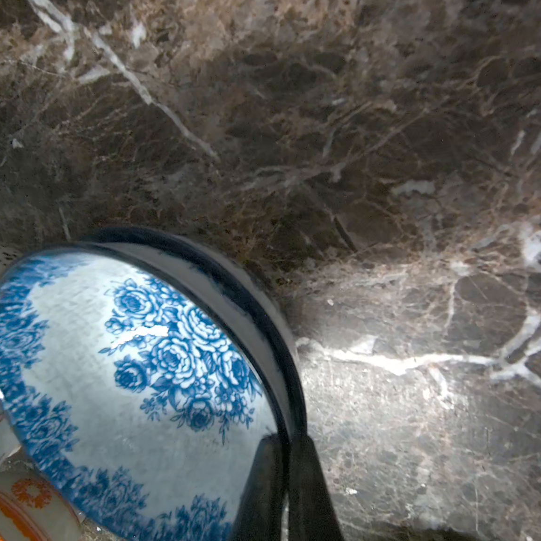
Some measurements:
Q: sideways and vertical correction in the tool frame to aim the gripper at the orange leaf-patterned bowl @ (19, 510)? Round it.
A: To center the orange leaf-patterned bowl @ (19, 510) on the tool axis, the gripper moves 17 centimeters to the left and 13 centimeters down.
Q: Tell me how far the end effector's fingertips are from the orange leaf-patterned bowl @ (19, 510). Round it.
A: The orange leaf-patterned bowl @ (19, 510) is 22 centimeters away.
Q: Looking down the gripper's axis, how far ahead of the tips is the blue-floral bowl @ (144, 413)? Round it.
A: Still 4 centimeters.
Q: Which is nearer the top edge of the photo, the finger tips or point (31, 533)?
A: The finger tips are nearer the top of the photo than point (31, 533).
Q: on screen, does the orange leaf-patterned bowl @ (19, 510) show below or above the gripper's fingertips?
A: In the picture, the orange leaf-patterned bowl @ (19, 510) is below the gripper's fingertips.
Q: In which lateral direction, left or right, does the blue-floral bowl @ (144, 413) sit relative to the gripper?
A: My answer: left.
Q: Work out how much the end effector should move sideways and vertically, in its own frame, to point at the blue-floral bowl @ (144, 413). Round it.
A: To line the gripper up with the blue-floral bowl @ (144, 413) in its own frame, it should move 7 centimeters to the left and 4 centimeters down.
